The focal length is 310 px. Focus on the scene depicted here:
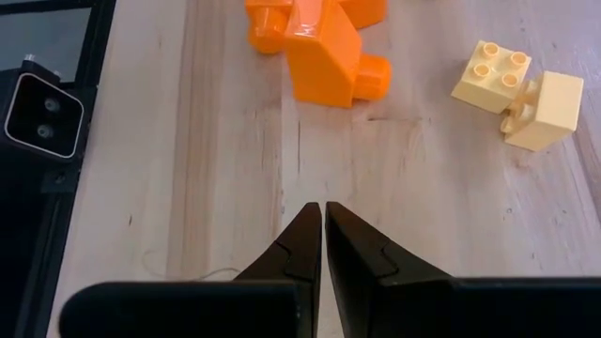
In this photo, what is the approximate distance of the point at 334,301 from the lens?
0.555 ft

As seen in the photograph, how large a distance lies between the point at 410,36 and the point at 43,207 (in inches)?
10.91

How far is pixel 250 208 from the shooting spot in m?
0.190

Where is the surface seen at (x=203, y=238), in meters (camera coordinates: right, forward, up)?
(-0.059, 0.187, -0.044)

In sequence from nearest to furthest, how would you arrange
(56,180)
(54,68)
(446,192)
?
(446,192) → (56,180) → (54,68)

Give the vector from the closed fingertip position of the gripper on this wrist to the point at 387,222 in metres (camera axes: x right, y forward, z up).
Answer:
(0.041, 0.070, -0.014)

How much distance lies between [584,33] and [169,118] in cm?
28.7

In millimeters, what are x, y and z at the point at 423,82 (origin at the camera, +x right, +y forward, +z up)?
(83, 203, 57)

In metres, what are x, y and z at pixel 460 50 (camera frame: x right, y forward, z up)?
(0.111, 0.208, 0.080)

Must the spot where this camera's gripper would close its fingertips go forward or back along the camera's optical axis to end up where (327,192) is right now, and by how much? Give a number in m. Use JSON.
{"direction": "forward", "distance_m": 0.079}

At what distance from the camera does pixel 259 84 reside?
0.216 m

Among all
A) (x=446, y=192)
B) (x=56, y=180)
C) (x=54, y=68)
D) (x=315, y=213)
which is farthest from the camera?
(x=54, y=68)

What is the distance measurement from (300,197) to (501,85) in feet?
0.438

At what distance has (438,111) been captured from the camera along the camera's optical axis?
0.643 feet

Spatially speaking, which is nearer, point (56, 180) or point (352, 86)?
point (352, 86)

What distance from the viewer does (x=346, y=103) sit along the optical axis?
197 mm

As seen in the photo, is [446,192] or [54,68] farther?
[54,68]

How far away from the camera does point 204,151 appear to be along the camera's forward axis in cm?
20.4

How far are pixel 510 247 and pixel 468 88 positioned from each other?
0.311 feet

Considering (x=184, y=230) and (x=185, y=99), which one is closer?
(x=184, y=230)

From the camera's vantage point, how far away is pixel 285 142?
200mm

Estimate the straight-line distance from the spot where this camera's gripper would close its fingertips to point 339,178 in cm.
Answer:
8.2

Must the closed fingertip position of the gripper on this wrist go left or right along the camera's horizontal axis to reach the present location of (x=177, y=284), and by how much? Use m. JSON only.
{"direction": "left", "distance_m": 0.025}

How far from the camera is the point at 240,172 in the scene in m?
0.197

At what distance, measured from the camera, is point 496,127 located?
18.9 cm

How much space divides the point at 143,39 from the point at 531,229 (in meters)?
0.295

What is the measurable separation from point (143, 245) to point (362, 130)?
156 millimetres
